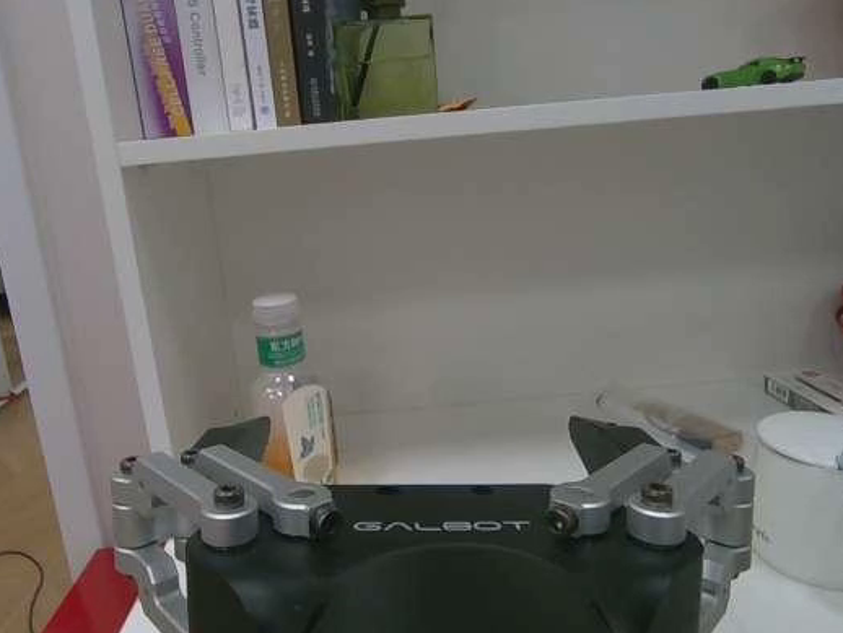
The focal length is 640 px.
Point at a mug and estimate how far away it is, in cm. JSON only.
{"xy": [829, 495], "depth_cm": 42.6}
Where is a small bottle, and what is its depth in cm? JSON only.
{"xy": [285, 407], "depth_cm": 54.3}
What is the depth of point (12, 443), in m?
2.552
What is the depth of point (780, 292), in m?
0.761
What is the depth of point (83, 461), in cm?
80.8
